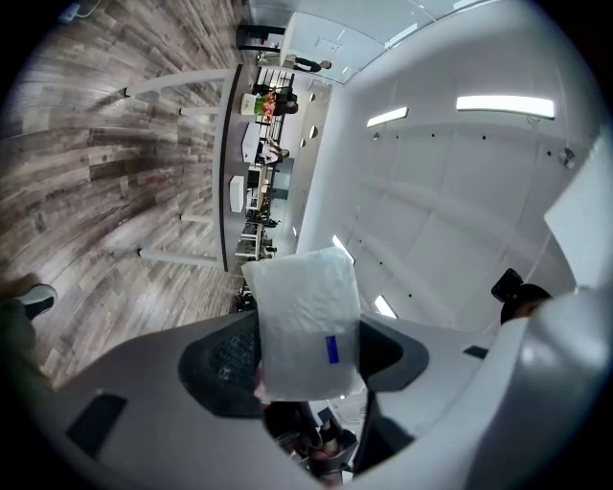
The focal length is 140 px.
nearest pick (the point at (285, 176), the point at (365, 141)) = point at (365, 141)
the point at (283, 202) camera depth (cm) = 797
sensor-to-point at (259, 233) distance (cm) = 430
the point at (336, 195) depth value (cm) = 459
farther target (the point at (388, 265), the point at (370, 284)) = point at (370, 284)
